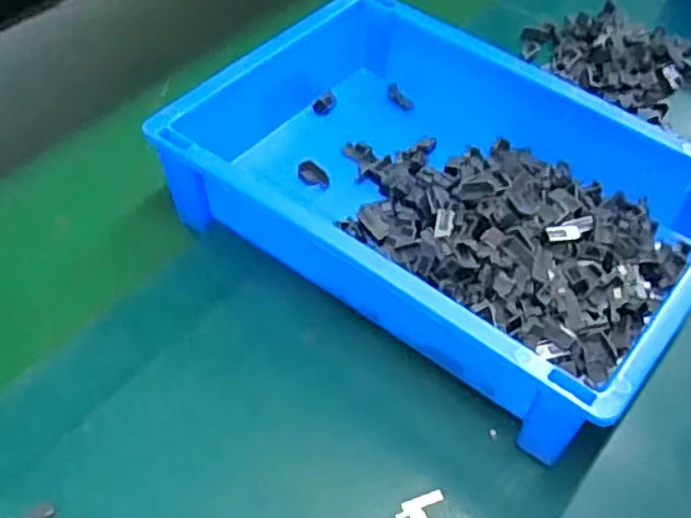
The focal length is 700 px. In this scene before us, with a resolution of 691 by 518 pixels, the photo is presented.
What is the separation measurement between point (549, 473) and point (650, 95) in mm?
336

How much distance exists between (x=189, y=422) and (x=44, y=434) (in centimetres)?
7.3

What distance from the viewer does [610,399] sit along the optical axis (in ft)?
1.031

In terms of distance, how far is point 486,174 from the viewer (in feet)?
1.570

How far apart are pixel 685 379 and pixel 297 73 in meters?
0.326

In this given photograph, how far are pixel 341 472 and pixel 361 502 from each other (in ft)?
0.061

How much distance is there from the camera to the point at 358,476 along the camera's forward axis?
35.2 cm

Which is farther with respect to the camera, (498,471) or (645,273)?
(645,273)

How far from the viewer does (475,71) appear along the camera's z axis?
1.671 ft

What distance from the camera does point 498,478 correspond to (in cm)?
36.2

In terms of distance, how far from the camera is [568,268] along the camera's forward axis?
0.407 metres

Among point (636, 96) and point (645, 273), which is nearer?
point (645, 273)

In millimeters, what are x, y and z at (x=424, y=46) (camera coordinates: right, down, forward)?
(57, -144, 520)

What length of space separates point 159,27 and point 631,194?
470 mm

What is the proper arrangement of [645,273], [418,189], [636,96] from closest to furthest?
1. [645,273]
2. [418,189]
3. [636,96]

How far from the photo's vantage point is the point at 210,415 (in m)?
0.373

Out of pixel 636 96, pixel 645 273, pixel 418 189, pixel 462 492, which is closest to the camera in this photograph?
pixel 462 492

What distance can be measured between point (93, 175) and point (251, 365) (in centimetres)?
19.6

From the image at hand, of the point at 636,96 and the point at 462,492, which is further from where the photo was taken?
the point at 636,96

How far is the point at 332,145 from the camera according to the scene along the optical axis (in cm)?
51.3

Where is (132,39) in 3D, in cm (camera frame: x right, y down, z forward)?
(-19.4, -19.6, 70.3)

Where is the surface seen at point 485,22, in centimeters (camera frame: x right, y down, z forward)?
(12.1, -19.6, 63.6)

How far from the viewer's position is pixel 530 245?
16.08 inches
